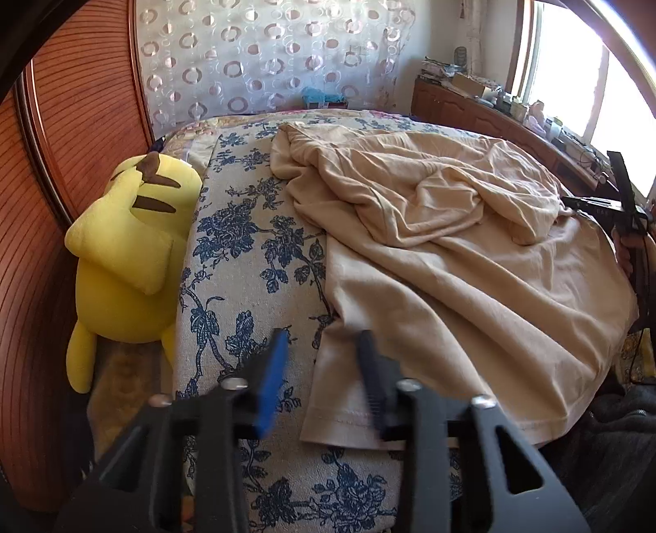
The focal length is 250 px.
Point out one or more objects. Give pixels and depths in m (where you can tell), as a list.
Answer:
- ribbed wooden doors [82, 102]
- plump yellow plush toy [131, 254]: 0.252 m
- sheer curtain [266, 53]
- bed [246, 246]: 0.167 m

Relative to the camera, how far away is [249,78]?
1420 millimetres

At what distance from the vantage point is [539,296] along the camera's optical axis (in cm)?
12.5

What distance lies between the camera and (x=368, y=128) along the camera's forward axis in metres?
0.32

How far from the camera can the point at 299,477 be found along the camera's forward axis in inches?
3.32

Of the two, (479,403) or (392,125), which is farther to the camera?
(392,125)

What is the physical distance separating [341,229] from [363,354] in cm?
9.4

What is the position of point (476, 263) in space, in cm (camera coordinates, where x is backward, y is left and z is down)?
(-15.6, -11.0, -0.9)

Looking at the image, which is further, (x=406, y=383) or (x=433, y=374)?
(x=433, y=374)

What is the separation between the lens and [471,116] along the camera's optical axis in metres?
1.29

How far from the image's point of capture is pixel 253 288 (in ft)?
0.48

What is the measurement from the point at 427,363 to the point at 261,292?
98 millimetres

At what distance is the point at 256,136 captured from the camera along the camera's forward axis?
299 mm

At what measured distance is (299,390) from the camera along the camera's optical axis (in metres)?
0.11

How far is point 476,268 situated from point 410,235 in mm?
54

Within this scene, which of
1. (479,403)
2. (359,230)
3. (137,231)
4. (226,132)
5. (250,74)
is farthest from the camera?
(250,74)

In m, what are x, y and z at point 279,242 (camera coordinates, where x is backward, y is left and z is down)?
(-0.170, 0.029, -0.023)

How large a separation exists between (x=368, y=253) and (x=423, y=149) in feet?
0.63
